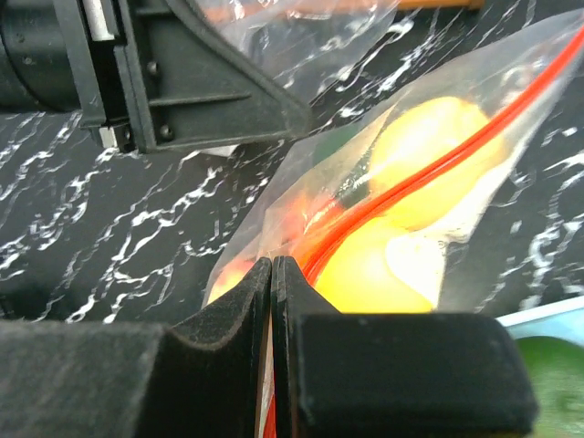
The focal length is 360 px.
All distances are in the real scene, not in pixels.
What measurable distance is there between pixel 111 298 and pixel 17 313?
0.13 metres

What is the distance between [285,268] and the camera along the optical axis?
0.402 feet

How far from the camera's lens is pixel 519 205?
29.3cm

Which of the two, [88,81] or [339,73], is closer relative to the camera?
[88,81]

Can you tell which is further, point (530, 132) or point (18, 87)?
point (530, 132)

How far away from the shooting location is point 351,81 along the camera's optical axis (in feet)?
1.21

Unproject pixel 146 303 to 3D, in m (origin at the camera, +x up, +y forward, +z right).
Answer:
(-0.082, 0.363, -0.148)

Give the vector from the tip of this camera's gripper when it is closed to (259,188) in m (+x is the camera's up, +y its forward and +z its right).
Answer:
(0.051, 0.215, -0.025)

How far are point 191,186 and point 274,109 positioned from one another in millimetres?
228

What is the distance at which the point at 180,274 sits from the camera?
36.1 centimetres

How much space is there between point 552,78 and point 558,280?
179mm

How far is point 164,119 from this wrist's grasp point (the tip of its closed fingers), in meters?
0.10

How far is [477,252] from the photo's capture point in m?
0.29

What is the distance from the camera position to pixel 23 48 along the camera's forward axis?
0.527 feet

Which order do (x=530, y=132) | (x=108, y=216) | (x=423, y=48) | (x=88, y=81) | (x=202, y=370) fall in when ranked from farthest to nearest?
(x=108, y=216)
(x=423, y=48)
(x=530, y=132)
(x=88, y=81)
(x=202, y=370)

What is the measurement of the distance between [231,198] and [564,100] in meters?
0.32

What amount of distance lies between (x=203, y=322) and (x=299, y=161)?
0.963 feet

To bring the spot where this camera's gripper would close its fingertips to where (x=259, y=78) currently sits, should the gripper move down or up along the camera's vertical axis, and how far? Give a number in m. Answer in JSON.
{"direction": "up", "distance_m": 0.088}

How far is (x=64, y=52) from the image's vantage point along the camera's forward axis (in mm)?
161

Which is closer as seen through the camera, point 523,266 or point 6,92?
point 6,92

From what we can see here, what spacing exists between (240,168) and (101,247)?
18.1 cm

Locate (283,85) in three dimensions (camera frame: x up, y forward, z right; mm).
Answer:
(150, 393, -10)

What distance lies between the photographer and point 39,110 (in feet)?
0.61

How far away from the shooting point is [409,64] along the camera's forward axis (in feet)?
1.17

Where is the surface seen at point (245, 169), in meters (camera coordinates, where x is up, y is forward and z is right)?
(0.055, 0.375, -0.049)

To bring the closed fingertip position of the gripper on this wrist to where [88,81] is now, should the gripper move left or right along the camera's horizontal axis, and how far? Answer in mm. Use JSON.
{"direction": "left", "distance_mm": 82}

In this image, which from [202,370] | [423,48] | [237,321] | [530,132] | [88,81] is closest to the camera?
[202,370]
